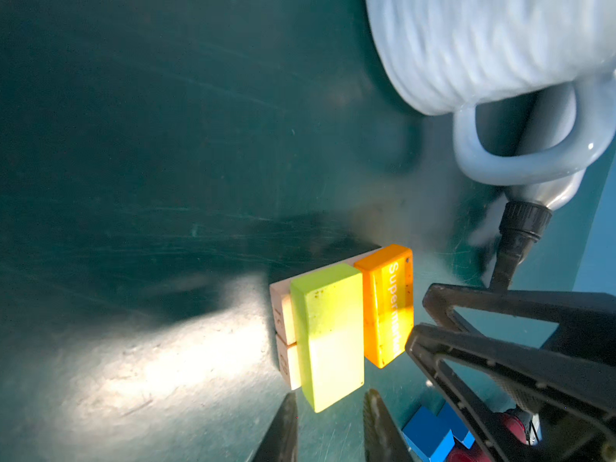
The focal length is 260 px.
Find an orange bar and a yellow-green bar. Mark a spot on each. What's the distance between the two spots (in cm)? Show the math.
Orange bar: at (387, 272), depth ≈ 12.5 cm
Yellow-green bar: at (328, 291), depth ≈ 11.0 cm
Gap across the image ≈ 2.9 cm
Depth gap = 12.5 − 11.0 = 1.5 cm
Total distance = √(gap across the image² + depth gap²) = √(2.9² + 1.5²) = 3.3 cm
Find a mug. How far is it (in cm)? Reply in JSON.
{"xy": [464, 53], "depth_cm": 9.7}
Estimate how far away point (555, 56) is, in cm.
8.5
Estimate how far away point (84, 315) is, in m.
0.086
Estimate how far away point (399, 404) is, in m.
0.217
